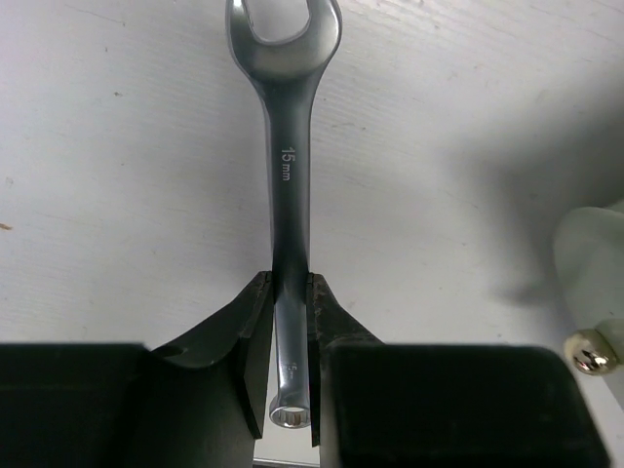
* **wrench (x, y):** (290, 195)
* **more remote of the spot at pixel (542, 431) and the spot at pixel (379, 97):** the spot at pixel (379, 97)
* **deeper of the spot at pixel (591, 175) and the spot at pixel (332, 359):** the spot at pixel (591, 175)
